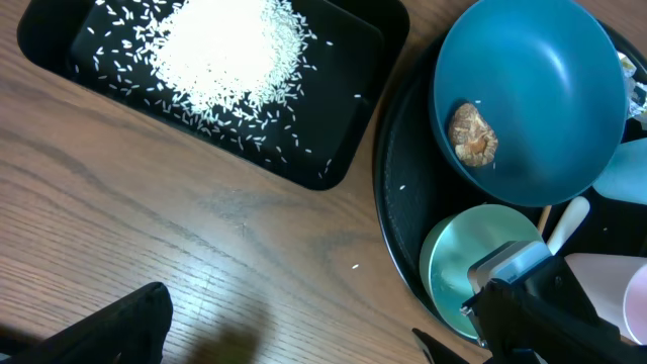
Pointing the TCP at the shallow black rectangular tray near (365, 26) means moving it in the image up.
The camera sees the large dark blue bowl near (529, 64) at a depth of 34.5cm.
Relative to the end effector, the large dark blue bowl falls on the right.
With respect to the fingers, the shallow black rectangular tray near (365, 26) is located on the right.
Along where the gripper points, the separation between its tips and the white cup is 15.3cm.
The Euclidean distance from the gripper fingertips to the round black tray near (423, 192) is 25.4cm.
The approach-axis offset between the TCP and the shallow black rectangular tray near (365, 26) is 28.7cm.
